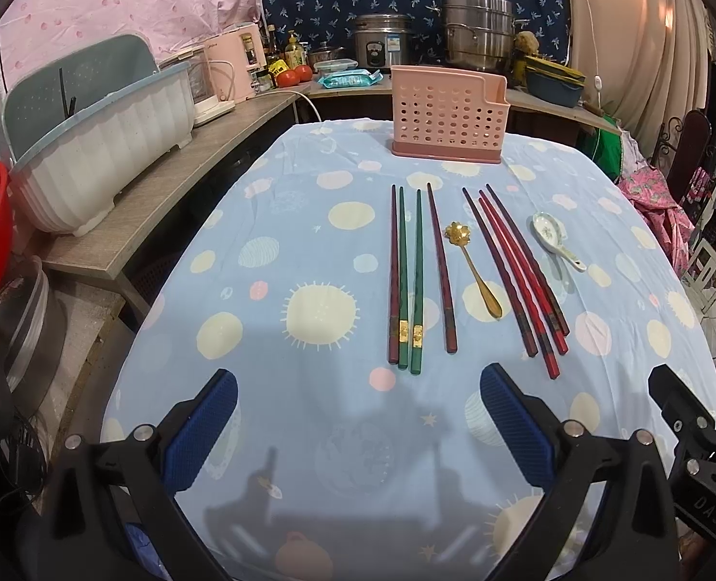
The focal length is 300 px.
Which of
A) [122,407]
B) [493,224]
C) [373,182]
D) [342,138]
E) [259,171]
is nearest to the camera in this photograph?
[122,407]

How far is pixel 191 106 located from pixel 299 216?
0.407 m

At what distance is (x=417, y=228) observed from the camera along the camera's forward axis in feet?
1.018

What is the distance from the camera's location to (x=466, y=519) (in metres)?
0.137

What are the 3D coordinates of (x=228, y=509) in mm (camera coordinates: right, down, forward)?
(-88, 151, 147)

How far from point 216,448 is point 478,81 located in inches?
20.38

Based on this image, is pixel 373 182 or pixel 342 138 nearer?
pixel 373 182

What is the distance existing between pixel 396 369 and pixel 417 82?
38.2 cm

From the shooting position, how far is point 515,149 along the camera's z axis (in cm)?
45.8

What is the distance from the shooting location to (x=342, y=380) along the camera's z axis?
0.690ft

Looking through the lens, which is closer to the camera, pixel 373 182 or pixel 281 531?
pixel 281 531

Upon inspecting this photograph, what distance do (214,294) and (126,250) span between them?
0.478ft

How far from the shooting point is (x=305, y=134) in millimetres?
516

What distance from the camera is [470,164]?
41.3 centimetres

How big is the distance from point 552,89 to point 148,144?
113.1 centimetres

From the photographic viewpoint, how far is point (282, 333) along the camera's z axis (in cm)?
23.9

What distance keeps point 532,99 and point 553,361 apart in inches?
37.75

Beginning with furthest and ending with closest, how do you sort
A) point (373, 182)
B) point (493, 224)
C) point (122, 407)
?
point (373, 182) → point (493, 224) → point (122, 407)

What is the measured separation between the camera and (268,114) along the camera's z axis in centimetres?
55.7

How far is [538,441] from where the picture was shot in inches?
2.50

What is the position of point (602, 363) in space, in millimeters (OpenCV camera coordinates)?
(215, 66, 189)

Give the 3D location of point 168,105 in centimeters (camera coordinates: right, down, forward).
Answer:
(-34.9, -33.8, 38.3)

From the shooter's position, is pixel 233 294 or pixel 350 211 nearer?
pixel 233 294
